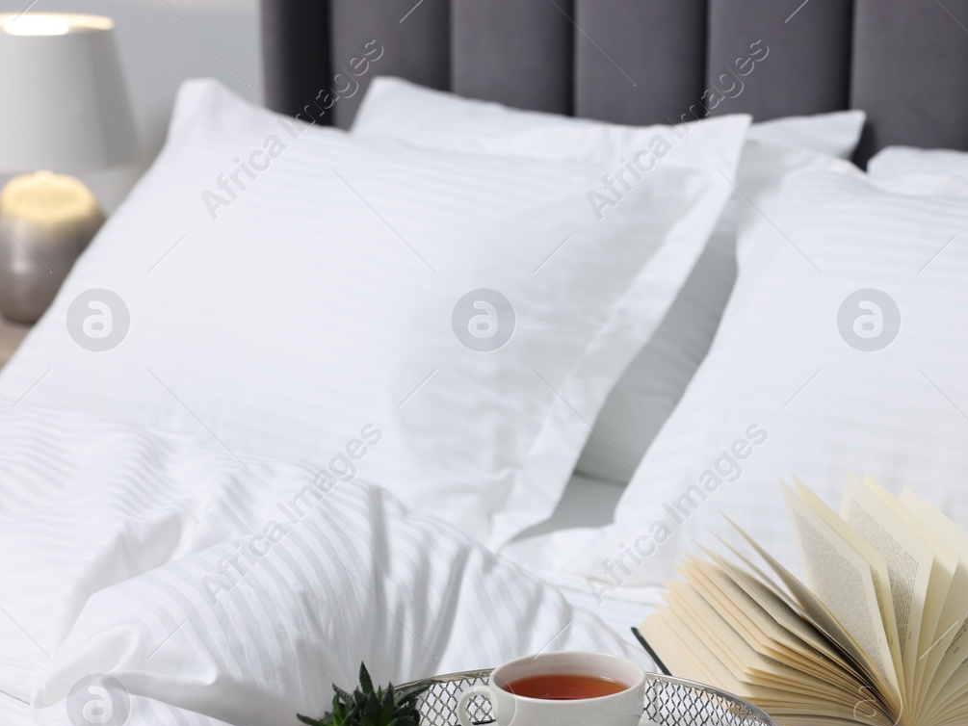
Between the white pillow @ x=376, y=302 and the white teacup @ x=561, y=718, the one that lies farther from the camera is the white pillow.
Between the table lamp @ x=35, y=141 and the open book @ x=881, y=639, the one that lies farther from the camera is the table lamp.
